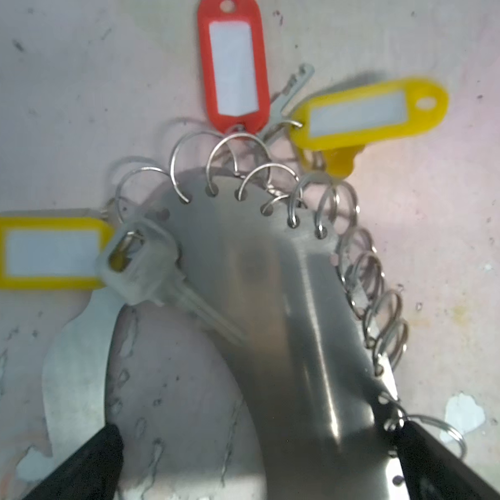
Poking the silver key at (x=136, y=264) so it moves toward the image's vertical centre line: right or left side?
A: left
B: right
A
Spin the picture half a turn in its own plane. Which side of the yellow tag at (x=24, y=252) is the silver key at (x=136, y=264) on then, left or right?
A: left
B: right
A
A caption banner slides in from one edge of the photo. From which edge, bottom or top, must it come to cover the red tag at (x=230, y=19) before the silver key at (x=136, y=264)?
A: top
B: bottom
A
Suppose the robot is aiming for the yellow tag at (x=24, y=252) but is positioned above the red tag at (x=230, y=19) by mistake. To fix this, should it move right or left?
A: right
B: left
B
